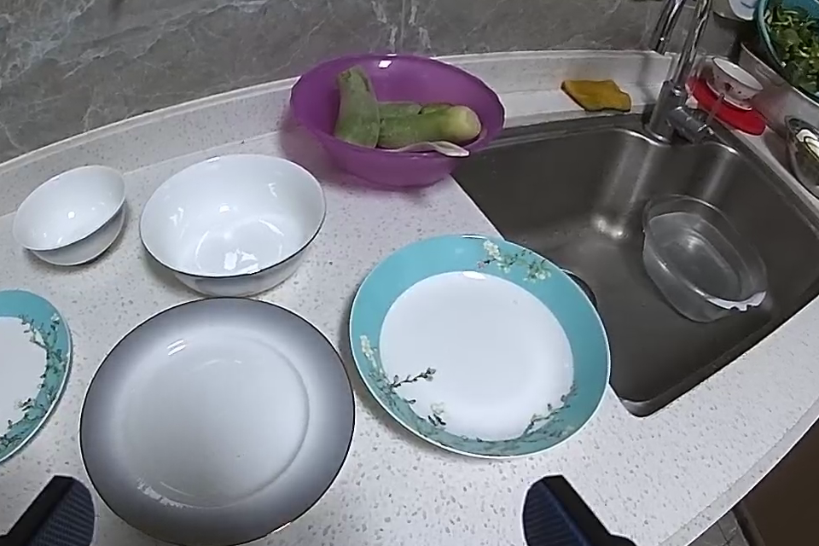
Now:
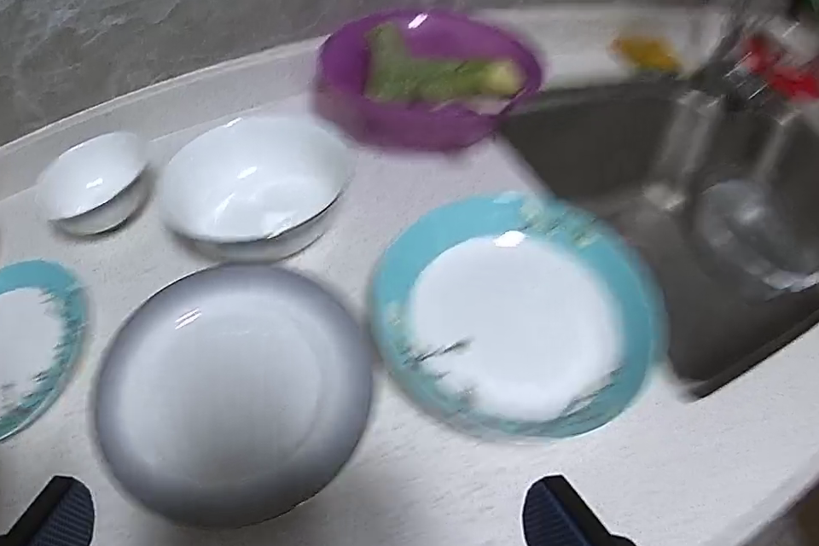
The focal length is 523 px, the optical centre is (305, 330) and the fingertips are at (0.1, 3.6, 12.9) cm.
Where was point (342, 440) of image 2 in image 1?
[327, 461]
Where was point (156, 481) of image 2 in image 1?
[148, 504]
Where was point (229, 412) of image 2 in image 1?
[217, 436]
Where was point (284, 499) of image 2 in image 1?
[274, 518]
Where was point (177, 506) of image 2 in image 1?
[169, 528]
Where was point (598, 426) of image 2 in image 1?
[557, 442]
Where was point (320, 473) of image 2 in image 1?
[308, 493]
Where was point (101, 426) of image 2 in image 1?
[91, 452]
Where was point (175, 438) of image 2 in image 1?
[165, 462]
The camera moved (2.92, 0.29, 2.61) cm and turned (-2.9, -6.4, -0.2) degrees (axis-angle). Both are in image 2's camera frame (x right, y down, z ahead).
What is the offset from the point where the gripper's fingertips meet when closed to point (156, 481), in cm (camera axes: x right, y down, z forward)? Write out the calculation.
Match in image 1: (148, 504)
Lens distortion: large, but it mostly cancels out here
Corrected for the turn = (148, 504) rotated by (2.9, 6.4, 0.2) degrees = (211, 470)
Disparity in x = 211 - 156 = 55 px
Pixels from centre = 211 - 305 = -94 px
Depth = (focal length * move right - pixels from centre * move ahead) / disparity = (523 * 2.92 - (-94) * 2.61) / 55 = (1527.16 - (-245.34)) / 55 = 1772.5 / 55 = 32.2 cm
Right of the camera ~ -9.7 cm
Down from the camera ~ 9.8 cm
From the fingertips = (right, down, depth) - fingertips = (-9.7, 9.8, 32.2) - (0.1, 3.6, 12.9) = (-9.8, 6.2, 19.3) cm
Between the fingers? no
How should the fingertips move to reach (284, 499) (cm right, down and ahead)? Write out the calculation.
Match in image 1: (274, 518)
Lens distortion: small
Corrected for the turn = (274, 518) rotated by (2.9, 6.4, 0.2) degrees = (332, 489)
Disparity in x = 332 - 284 = 48 px
Pixels from centre = 332 - 305 = 27 px
Depth = (focal length * move right - pixels from centre * move ahead) / disparity = (523 * 2.92 - 27 * 2.61) / 48 = (1527.16 - 70.47) / 48 = 1456.69 / 48 = 30.3 cm
Right of the camera ~ -1.2 cm
Down from the camera ~ 10.2 cm
From the fingertips = (right, down, depth) - fingertips = (-1.2, 10.2, 30.3) - (0.1, 3.6, 12.9) = (-1.3, 6.6, 17.4) cm
Between the fingers? no
